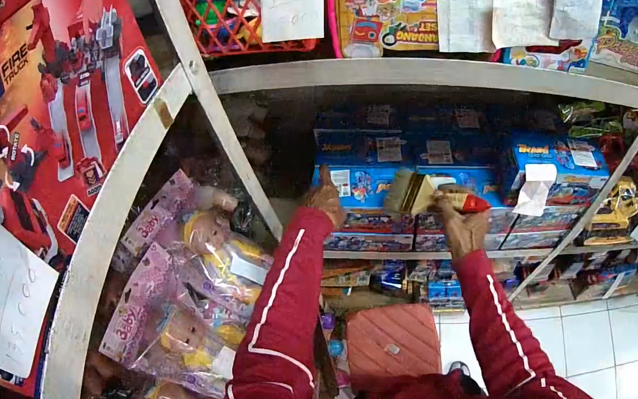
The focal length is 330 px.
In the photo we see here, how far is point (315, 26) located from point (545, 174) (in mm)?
443

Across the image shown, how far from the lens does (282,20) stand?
0.31m

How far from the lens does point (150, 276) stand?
1.809 feet

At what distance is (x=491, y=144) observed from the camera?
64.3 cm

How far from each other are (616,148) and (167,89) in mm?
1031

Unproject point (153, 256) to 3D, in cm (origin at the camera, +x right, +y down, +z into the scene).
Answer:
(-31.7, 10.6, 56.2)

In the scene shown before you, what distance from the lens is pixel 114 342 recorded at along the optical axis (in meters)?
0.45

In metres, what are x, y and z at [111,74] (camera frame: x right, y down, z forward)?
(-0.173, -0.099, 0.216)

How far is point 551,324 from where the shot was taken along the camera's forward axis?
1154mm

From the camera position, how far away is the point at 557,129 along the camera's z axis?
668 mm

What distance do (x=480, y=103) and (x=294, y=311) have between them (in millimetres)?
676

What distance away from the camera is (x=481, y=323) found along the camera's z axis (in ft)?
1.27

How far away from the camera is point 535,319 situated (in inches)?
45.94

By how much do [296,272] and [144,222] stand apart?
0.39 metres

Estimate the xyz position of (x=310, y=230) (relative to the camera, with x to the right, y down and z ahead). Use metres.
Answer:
(-0.011, 0.043, 0.462)

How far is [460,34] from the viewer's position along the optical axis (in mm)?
319
